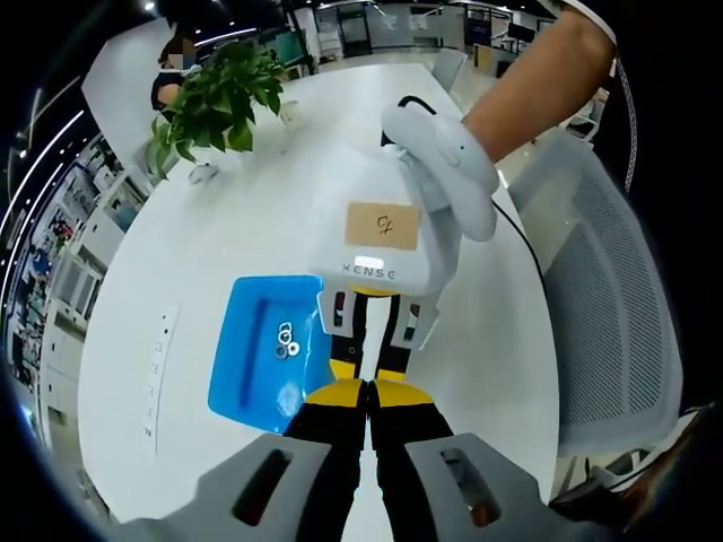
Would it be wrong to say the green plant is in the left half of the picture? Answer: no
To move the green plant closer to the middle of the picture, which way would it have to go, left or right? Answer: right
